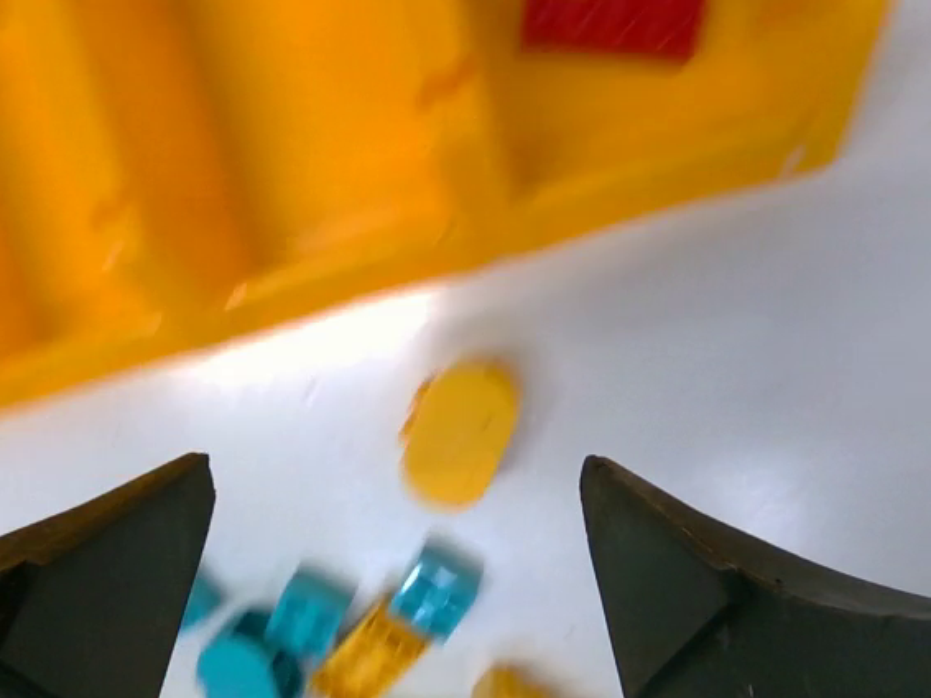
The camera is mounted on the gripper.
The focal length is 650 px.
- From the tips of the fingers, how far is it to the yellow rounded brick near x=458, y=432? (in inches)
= 4.5
